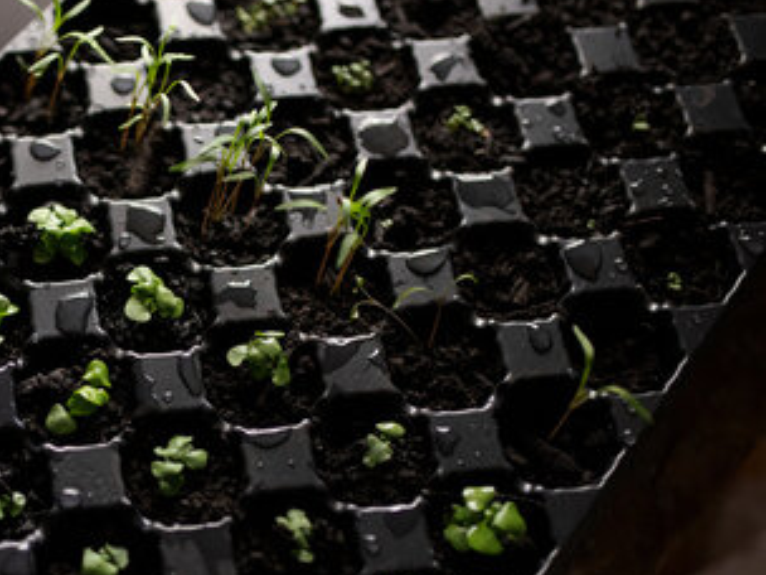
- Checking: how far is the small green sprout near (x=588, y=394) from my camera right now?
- 620 mm
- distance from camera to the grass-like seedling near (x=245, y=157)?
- 652 mm
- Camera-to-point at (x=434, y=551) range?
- 603 mm
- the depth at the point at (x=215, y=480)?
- 613 mm
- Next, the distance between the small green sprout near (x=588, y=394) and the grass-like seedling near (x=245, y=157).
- 125 mm
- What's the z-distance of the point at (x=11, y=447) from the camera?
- 613 mm
